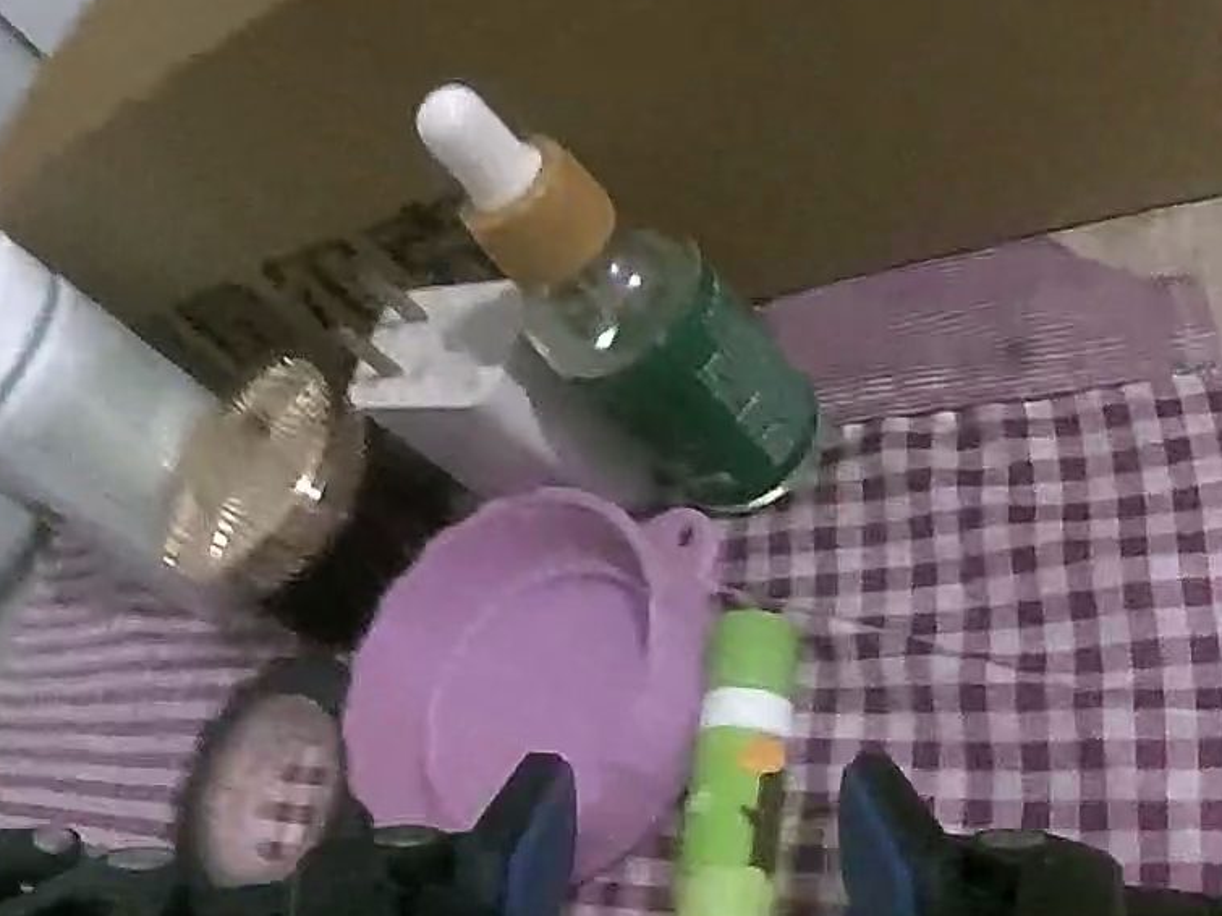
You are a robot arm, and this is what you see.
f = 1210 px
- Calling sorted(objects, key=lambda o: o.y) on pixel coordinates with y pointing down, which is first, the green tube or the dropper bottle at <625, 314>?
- the dropper bottle
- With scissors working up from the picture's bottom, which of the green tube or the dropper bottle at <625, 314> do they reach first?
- the green tube
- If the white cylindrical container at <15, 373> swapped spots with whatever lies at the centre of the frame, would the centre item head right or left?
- left
